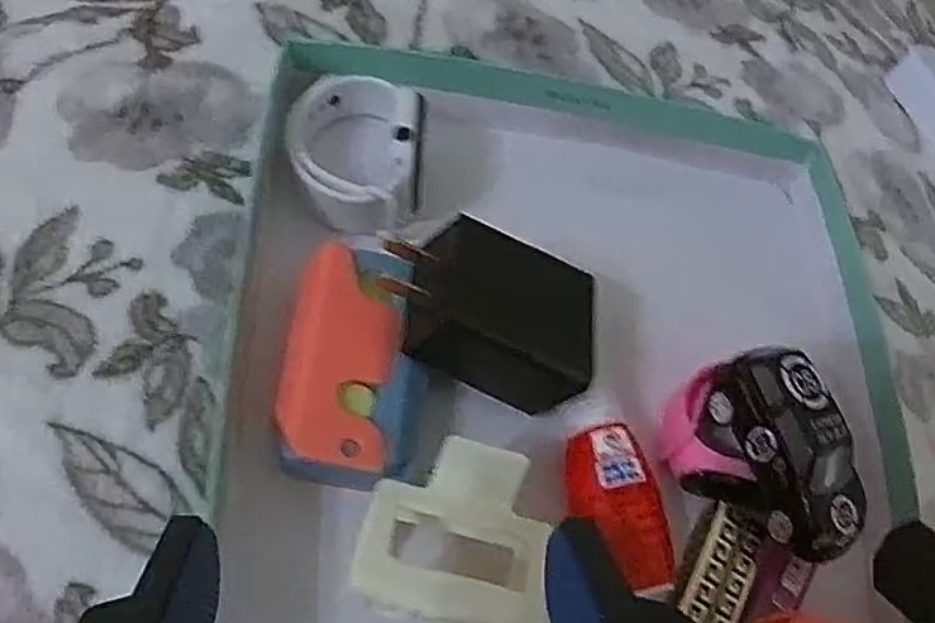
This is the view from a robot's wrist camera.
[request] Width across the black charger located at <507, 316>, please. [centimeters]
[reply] Somewhere near 4.7cm.
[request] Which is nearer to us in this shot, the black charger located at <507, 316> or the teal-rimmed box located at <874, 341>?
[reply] The black charger is nearer the lens.
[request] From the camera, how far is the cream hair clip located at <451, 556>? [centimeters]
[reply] Around 19.6cm.
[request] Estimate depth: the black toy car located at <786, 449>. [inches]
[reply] About 8.3in from the camera.
